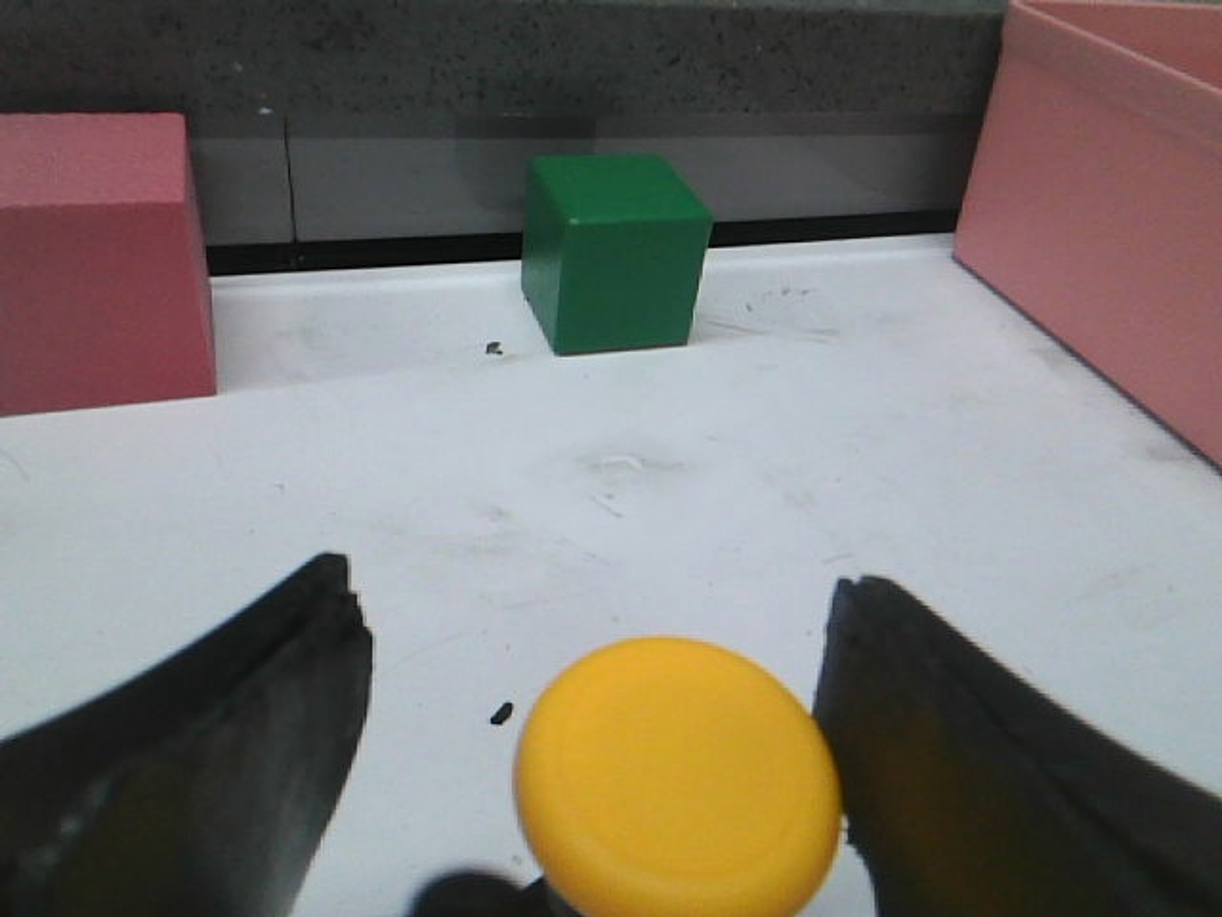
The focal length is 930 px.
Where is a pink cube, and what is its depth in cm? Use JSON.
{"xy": [104, 272], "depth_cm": 23.9}
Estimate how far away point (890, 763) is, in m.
0.097
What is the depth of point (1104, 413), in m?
0.320
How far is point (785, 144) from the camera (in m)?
0.369
